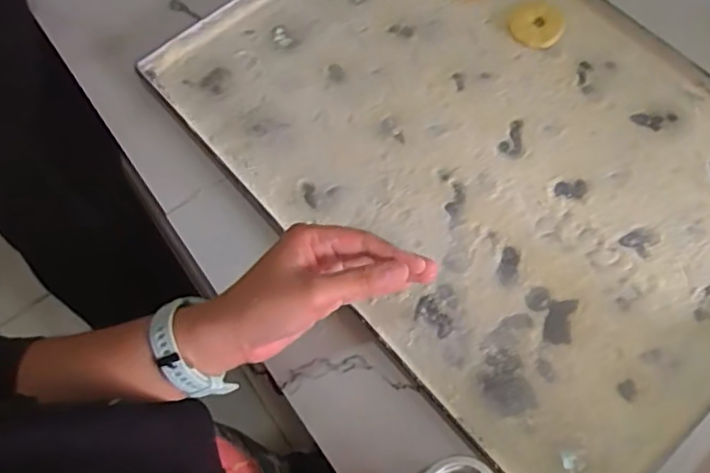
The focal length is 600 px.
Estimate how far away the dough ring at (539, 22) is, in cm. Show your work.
Edge pixels: (506, 25), (564, 25)
True size ~ 6.2 cm
Size in pixels = 564 - 506 = 58 px
Depth = focal length * true size / size in pixels = 600 * 6.2 / 58 = 64.1 cm
